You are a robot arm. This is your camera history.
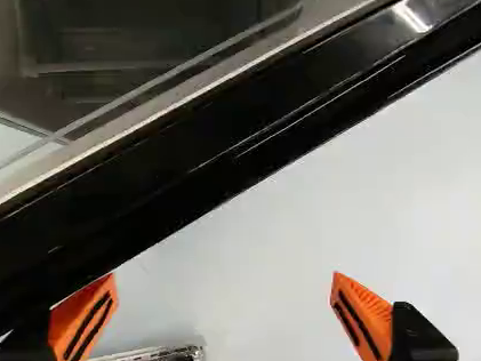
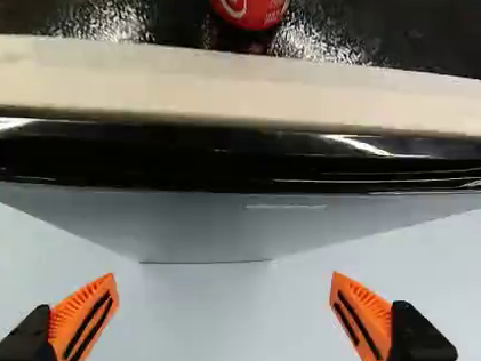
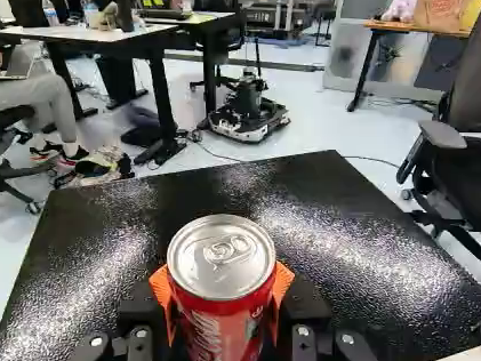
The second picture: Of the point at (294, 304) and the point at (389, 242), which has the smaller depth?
the point at (294, 304)
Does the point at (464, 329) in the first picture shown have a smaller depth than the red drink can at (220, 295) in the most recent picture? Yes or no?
no
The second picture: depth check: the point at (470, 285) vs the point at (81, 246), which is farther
the point at (470, 285)
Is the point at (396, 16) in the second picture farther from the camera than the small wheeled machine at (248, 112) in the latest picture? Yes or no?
no
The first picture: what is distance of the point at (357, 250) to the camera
1.032 m
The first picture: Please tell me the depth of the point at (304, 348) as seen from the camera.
0.969 m
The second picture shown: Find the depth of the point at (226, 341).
0.825 m
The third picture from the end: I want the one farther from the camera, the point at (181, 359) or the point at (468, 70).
the point at (468, 70)
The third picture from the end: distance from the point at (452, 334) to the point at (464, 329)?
0.067 m
